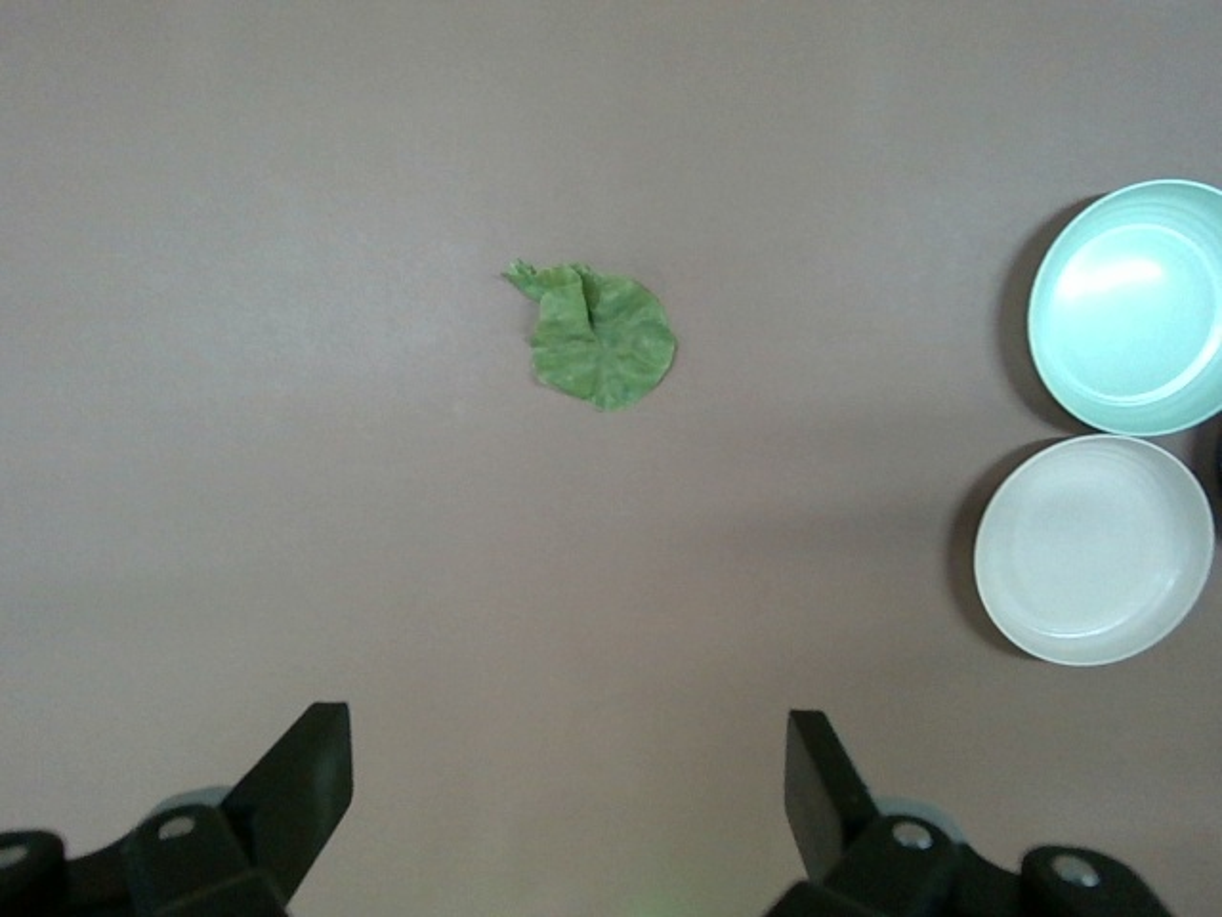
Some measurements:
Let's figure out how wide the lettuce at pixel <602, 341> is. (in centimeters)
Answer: 11 cm.
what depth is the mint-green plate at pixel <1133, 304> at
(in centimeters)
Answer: 60 cm.
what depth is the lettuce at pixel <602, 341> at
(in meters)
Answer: 0.60 m.
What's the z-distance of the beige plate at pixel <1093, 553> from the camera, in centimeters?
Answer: 63 cm.
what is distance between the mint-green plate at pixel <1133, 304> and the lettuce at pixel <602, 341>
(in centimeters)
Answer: 43 cm.
